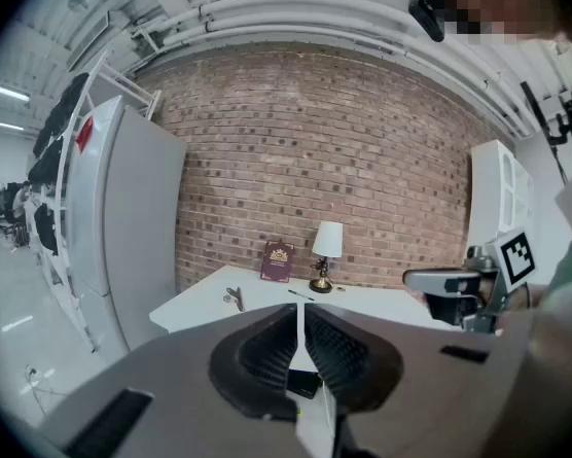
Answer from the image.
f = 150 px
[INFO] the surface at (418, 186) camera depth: 80.2 centimetres
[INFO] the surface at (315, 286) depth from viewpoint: 80.7 centimetres
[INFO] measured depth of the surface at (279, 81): 83.0 centimetres
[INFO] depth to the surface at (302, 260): 93.2 centimetres
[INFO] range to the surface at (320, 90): 80.8 centimetres
